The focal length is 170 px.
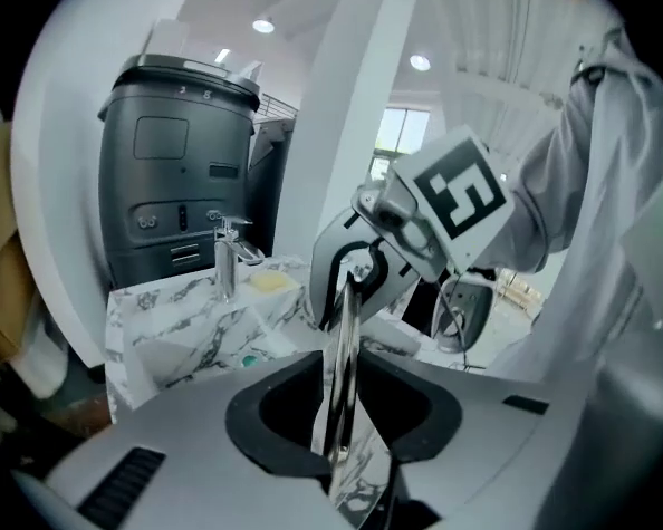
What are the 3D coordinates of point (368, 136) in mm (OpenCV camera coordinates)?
(135, -480, 537)

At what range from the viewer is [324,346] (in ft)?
1.43

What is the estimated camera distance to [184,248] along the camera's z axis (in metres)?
0.50

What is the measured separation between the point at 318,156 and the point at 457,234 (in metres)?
0.56

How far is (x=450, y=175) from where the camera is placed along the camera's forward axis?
90mm

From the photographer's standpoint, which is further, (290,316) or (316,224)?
(316,224)

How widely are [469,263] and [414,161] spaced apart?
8.4 centimetres

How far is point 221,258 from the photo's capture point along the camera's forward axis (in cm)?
27.6

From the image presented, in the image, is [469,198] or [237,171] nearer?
[469,198]

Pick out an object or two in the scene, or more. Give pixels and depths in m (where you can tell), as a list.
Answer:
- chrome faucet (227, 260): 0.283 m
- tall dark appliance (183, 175)
- marble counter (171, 333)

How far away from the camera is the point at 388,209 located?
109mm

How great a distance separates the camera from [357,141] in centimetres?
51.0

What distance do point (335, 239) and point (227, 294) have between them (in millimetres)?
284

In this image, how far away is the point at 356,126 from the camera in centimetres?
47.3

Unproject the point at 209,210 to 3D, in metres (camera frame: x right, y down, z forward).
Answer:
(-0.446, -0.202, 0.531)

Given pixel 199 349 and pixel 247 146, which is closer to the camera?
pixel 199 349

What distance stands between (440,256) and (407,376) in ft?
0.35

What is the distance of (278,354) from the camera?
0.38 m
